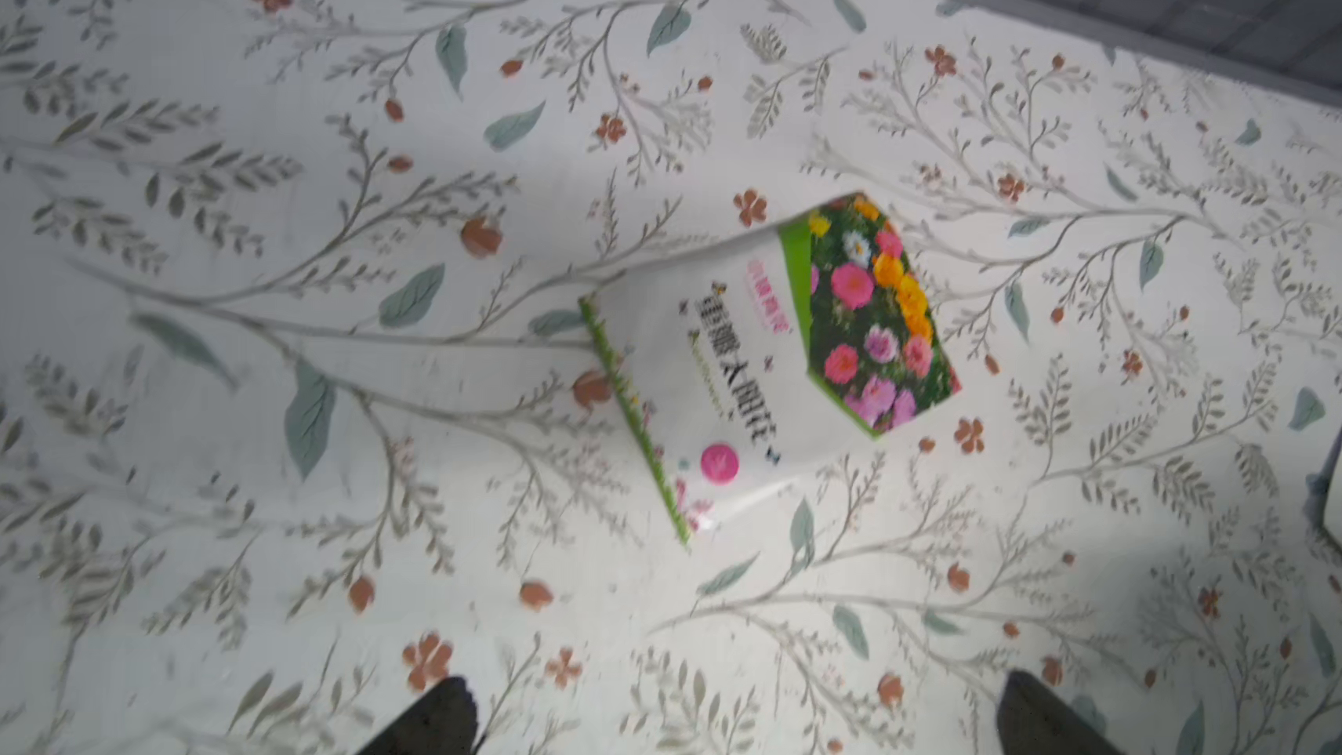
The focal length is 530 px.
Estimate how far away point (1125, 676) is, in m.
0.237
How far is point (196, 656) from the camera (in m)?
0.169
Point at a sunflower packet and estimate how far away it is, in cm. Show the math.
Pixel: (771, 353)
Edges: (627, 419), (922, 287)
Size in pixels = √((922 − 627)² + (419 − 287)²) = 323 px
Physical size ≈ 14.8 cm
Distance from the camera = focal length × physical size ÷ size in pixels = 530 × 14.8 ÷ 323 = 24.3 cm
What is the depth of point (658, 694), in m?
0.195
